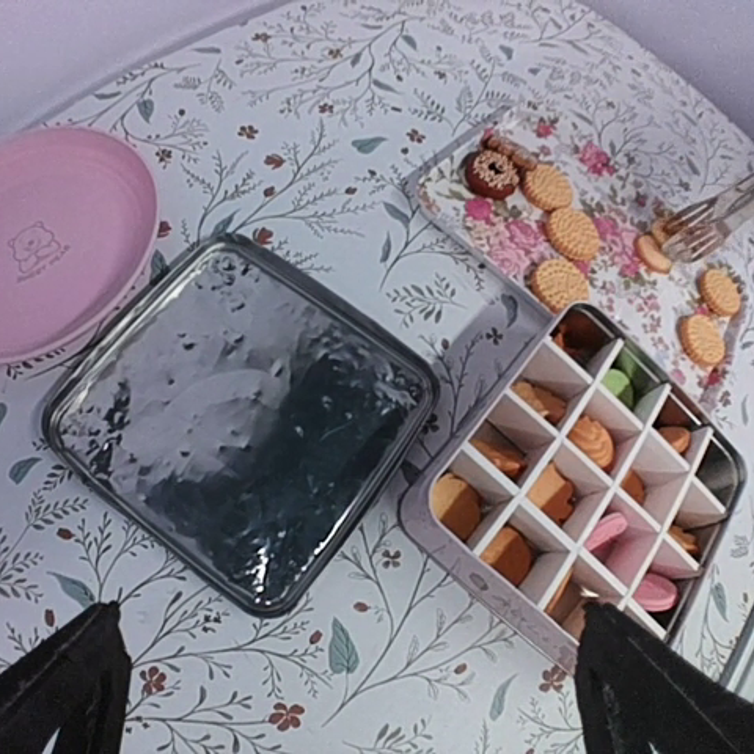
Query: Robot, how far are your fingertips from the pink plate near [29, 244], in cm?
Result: About 35.5 centimeters
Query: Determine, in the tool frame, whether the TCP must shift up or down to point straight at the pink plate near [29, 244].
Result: Up
